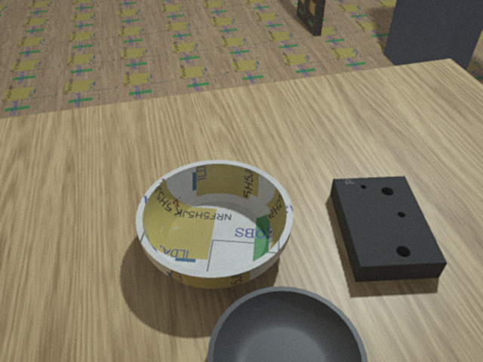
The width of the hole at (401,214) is 0.5 cm.
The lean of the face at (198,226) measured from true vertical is 90 degrees.
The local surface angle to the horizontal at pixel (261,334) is 0 degrees.
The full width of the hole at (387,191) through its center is 0.9 cm.
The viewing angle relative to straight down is 46 degrees.
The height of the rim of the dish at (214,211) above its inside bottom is 2.6 cm.
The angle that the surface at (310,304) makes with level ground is 51 degrees.
